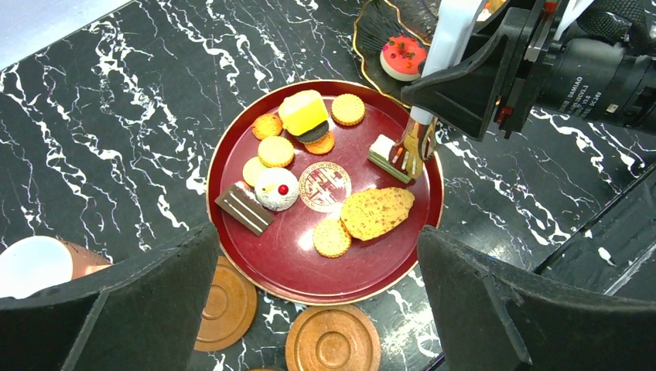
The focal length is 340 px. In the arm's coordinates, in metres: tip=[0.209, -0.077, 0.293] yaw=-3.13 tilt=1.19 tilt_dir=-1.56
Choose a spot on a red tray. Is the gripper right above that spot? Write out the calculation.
Red tray: pixel (308, 278)
Spot straight below the gripper: (317, 273)
Error right in the picture ≈ -0.011 m
Error up in the picture ≈ -0.006 m
Picture right, in the arm's axes = (cos(yaw), sin(yaw)) = (cos(-3.13), sin(-3.13)) = (-1.000, -0.012)
Picture up, in the arm's axes = (-sin(yaw), cos(yaw)) = (0.012, -1.000)
Move = error right · picture right + error up · picture up = -0.011 · (-1.000, -0.012) + (-0.006) · (0.012, -1.000) = (0.011, 0.006) m
Target = tip + move = (0.209, -0.077) + (0.011, 0.006) = (0.220, -0.071) m
Distance to move = √(0.011² + 0.006²) = 0.013 m
Lined up (within 0.02 m)? 0.013 < 0.02, so yes
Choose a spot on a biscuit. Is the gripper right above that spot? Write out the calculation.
Biscuit: pixel (331, 237)
Spot straight below the gripper: (317, 273)
Error right in the picture ≈ 0.017 m
Error up in the picture ≈ 0.042 m
Picture right, in the arm's axes = (cos(yaw), sin(yaw)) = (cos(-3.13), sin(-3.13)) = (-1.000, -0.012)
Picture up, in the arm's axes = (-sin(yaw), cos(yaw)) = (0.012, -1.000)
Move = error right · picture right + error up · picture up = 0.017 · (-1.000, -0.012) + 0.042 · (0.012, -1.000) = (-0.016, -0.042) m
Target = tip + move = (0.209, -0.077) + (-0.016, -0.042) = (0.193, -0.119) m
Distance to move = √((-0.016)² + (-0.042)²) = 0.045 m
Lined up (within 0.02 m)? 0.045 ≥ 0.02, so no
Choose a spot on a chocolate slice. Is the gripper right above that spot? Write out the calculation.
Chocolate slice: pixel (233, 201)
Spot straight below the gripper: (317, 273)
Error right in the picture ≈ -0.102 m
Error up in the picture ≈ 0.081 m
Picture right, in the arm's axes = (cos(yaw), sin(yaw)) = (cos(-3.13), sin(-3.13)) = (-1.000, -0.012)
Picture up, in the arm's axes = (-sin(yaw), cos(yaw)) = (0.012, -1.000)
Move = error right · picture right + error up · picture up = -0.102 · (-1.000, -0.012) + 0.081 · (0.012, -1.000) = (0.103, -0.080) m
Target = tip + move = (0.209, -0.077) + (0.103, -0.080) = (0.312, -0.157) m
Distance to move = √(0.103² + (-0.080)²) = 0.130 m
Lined up (within 0.02 m)? 0.130 ≥ 0.02, so no
